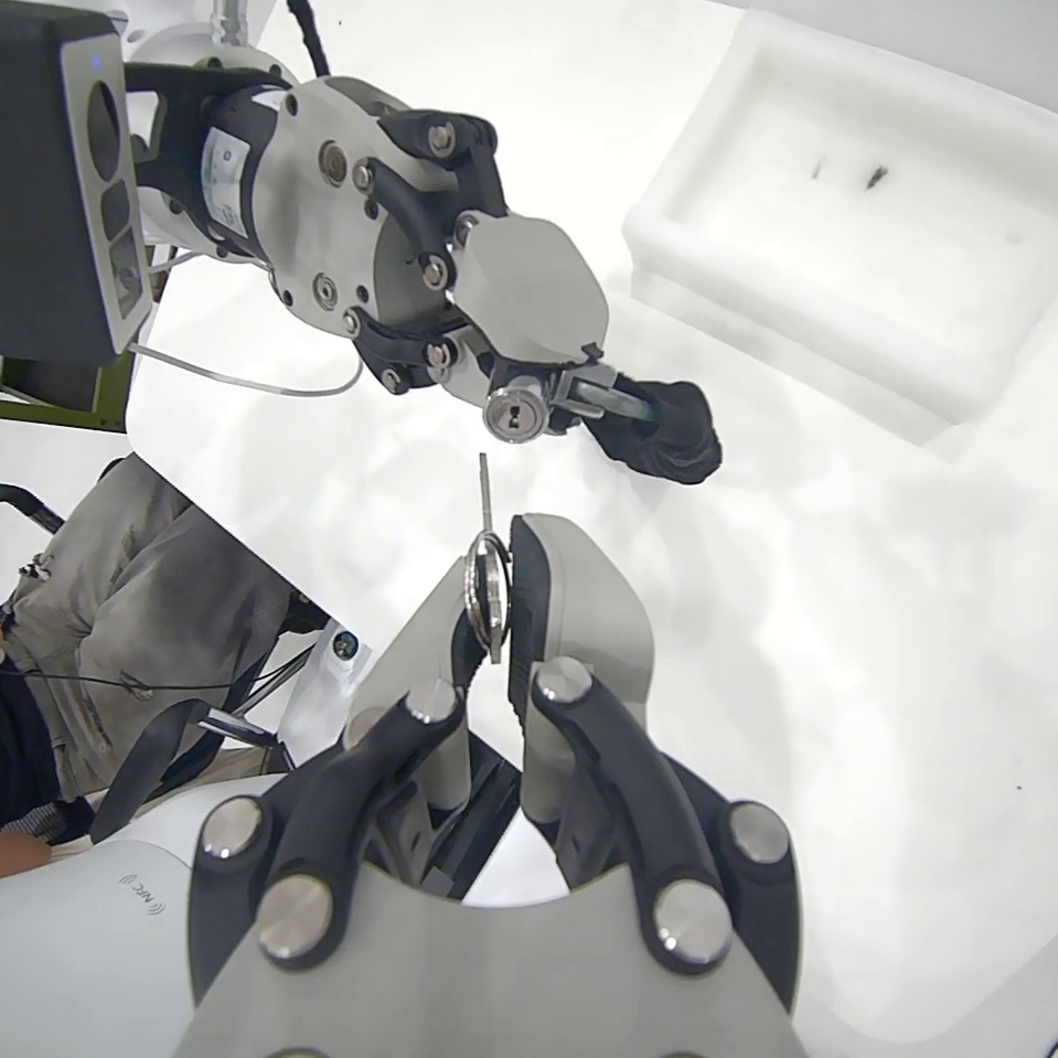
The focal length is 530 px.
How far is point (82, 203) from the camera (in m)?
0.100
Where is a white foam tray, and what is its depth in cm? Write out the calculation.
Location: (799, 324)
Opposite edges: (791, 375), (948, 74)
Apparent size = √((948 − 791)² + (375 − 74)²) = 339 px
Physical size ≈ 20.1 cm
Depth = focal length × physical size / apparent size = 530 × 20.1 / 339 = 31.4 cm
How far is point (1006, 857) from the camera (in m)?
0.333
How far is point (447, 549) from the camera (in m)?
0.477
